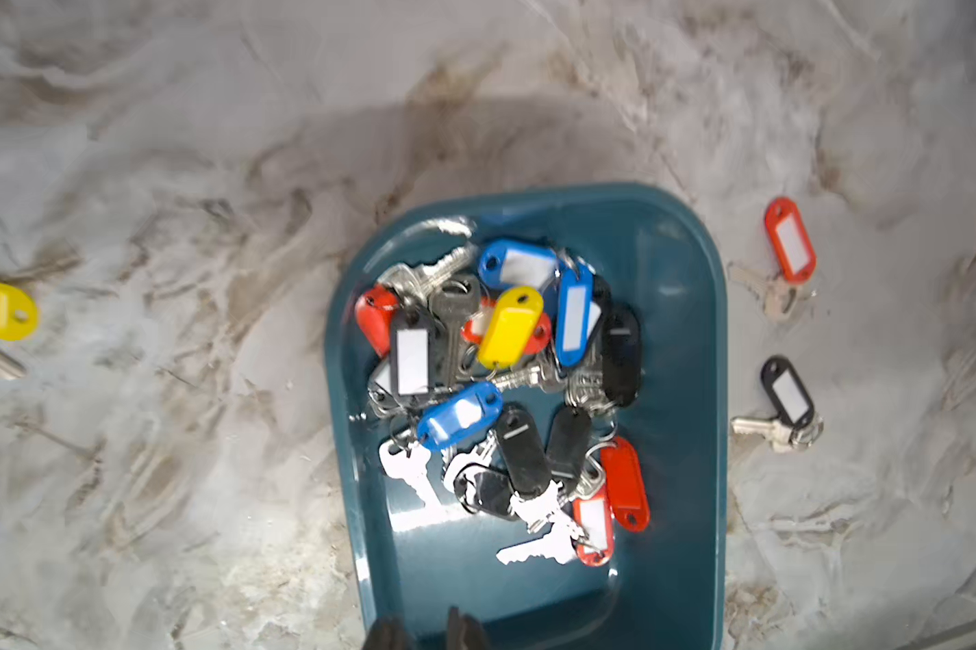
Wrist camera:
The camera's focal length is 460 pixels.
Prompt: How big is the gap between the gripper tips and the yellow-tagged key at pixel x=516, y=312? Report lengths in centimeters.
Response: roughly 15.1 cm

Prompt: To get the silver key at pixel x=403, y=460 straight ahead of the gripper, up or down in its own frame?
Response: down

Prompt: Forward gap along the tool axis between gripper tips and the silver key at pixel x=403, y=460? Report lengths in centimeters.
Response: roughly 13.3 cm

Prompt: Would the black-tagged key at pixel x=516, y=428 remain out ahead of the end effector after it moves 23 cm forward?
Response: no

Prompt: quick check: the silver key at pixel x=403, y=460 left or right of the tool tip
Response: left

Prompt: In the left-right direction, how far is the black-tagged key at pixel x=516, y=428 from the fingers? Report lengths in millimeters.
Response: 46 mm right

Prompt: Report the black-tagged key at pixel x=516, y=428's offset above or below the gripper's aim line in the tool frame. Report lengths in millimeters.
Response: 45 mm down

